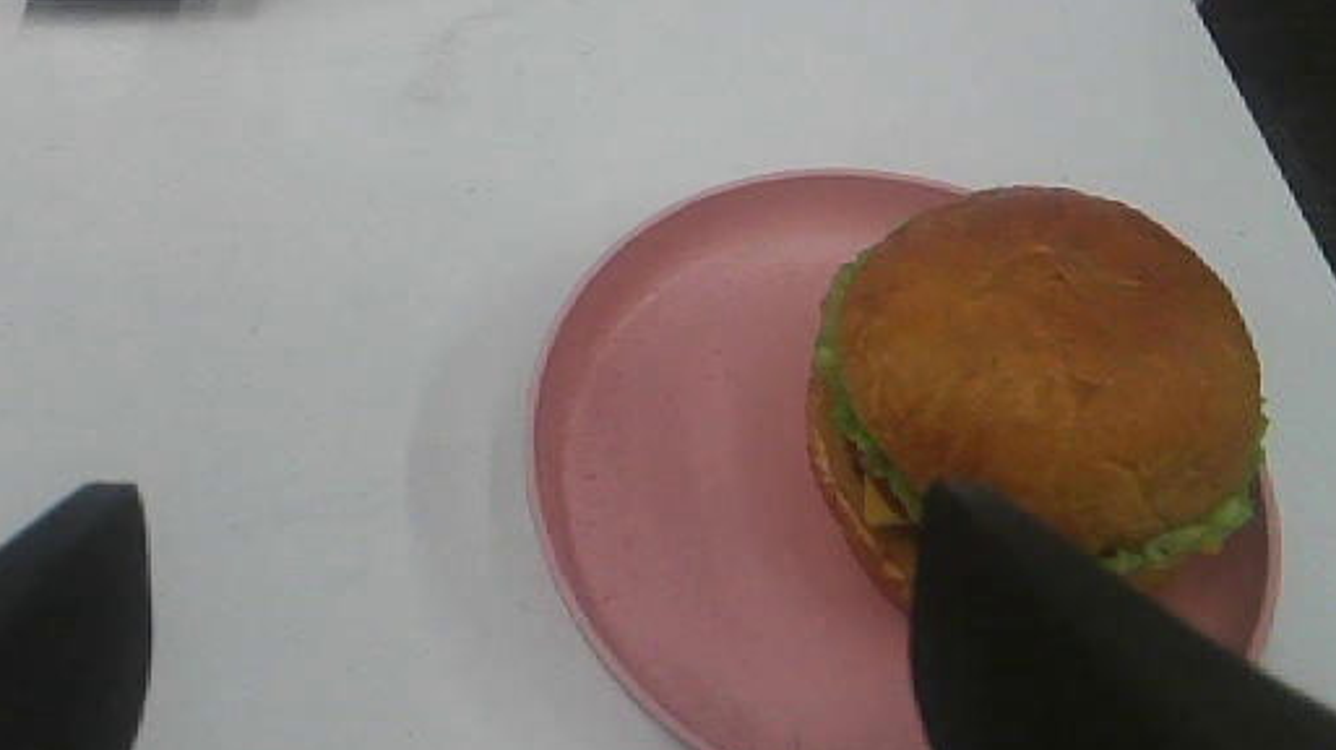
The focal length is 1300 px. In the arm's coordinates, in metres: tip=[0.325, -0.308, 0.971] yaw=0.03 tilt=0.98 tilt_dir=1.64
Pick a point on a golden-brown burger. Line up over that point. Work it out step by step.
Golden-brown burger: pixel (1040, 373)
Where the gripper would land: below the image
Error right in the image: about 0.110 m
Error up in the image: about 0.100 m
Image right, in the arm's axes = (cos(yaw), sin(yaw)) = (cos(0.03), sin(0.03)) = (1.000, 0.030)
Image up, in the arm's axes = (-sin(yaw), cos(yaw)) = (-0.030, 1.000)
Move = error right * image right + error up * image up = 0.110 * (1.000, 0.030) + 0.100 * (-0.030, 1.000) = (0.107, 0.103) m
New position = tip + move = (0.325, -0.308) + (0.107, 0.103) = (0.432, -0.205) m
Distance to move = sqrt(0.107^2 + 0.103^2) = 0.149 m
Lined up before moving (within 0.02 m)? 0.149 >= 0.02, so no
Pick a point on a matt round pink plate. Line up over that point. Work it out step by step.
Matt round pink plate: pixel (678, 496)
Where the gripper would land: below the image
Error right in the image: about 0.033 m
Error up in the image: about 0.112 m
Image right, in the arm's axes = (cos(yaw), sin(yaw)) = (cos(0.03), sin(0.03)) = (1.000, 0.030)
Image up, in the arm's axes = (-sin(yaw), cos(yaw)) = (-0.030, 1.000)
Move = error right * image right + error up * image up = 0.033 * (1.000, 0.030) + 0.112 * (-0.030, 1.000) = (0.030, 0.113) m
New position = tip + move = (0.325, -0.308) + (0.030, 0.113) = (0.355, -0.195) m
Distance to move = sqrt(0.030^2 + 0.113^2) = 0.117 m
Lined up before moving (within 0.02 m)? 0.117 >= 0.02, so no
